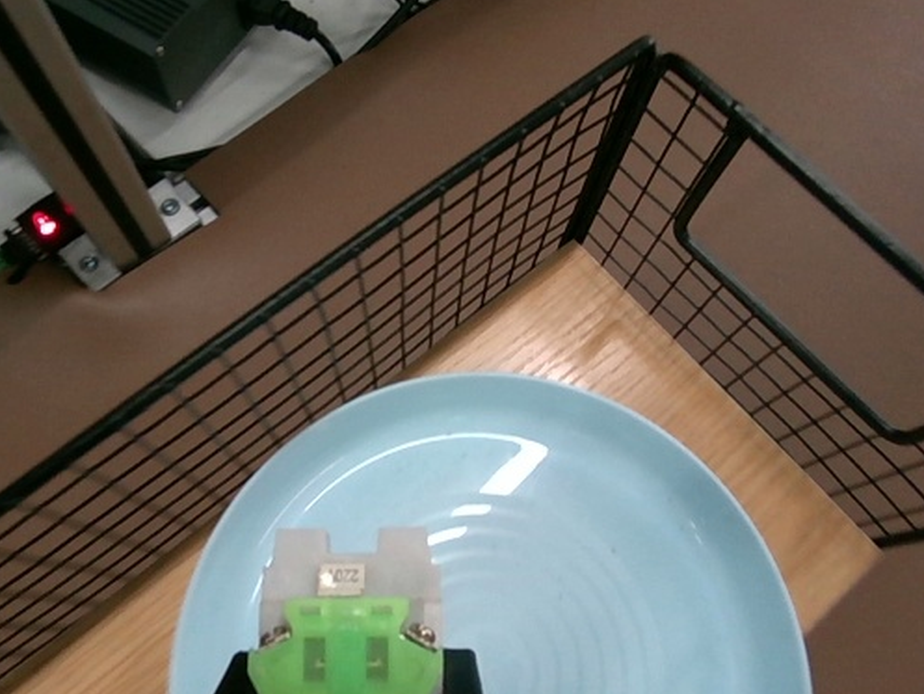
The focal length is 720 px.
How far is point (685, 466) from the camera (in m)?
0.231
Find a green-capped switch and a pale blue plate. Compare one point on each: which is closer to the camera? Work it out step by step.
Green-capped switch: at (343, 653), depth ≈ 14.1 cm
Pale blue plate: at (614, 592), depth ≈ 23.1 cm
Comparison: 14.1 < 23.1
Answer: green-capped switch
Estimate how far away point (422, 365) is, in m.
0.257
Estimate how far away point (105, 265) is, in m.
0.431
